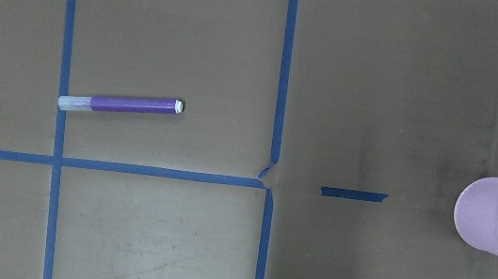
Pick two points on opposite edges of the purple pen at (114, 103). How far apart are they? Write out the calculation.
Physical span: about 13.6 cm
Endpoints: (58, 102), (183, 106)
Span in the image = sqrt((183 - 58)^2 + (106 - 102)^2) = 125 px
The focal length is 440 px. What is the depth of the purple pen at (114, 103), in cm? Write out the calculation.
Depth = focal length * physical span / span in the image = 440 * 13.6 / 125 = 47.9 cm
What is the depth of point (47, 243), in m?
0.490
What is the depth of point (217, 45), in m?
0.474
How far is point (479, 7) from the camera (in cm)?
46.8
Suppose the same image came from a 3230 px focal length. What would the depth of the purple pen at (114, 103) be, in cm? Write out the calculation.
Depth = focal length * physical span / span in the image = 3230 * 13.6 / 125 = 351.4 cm
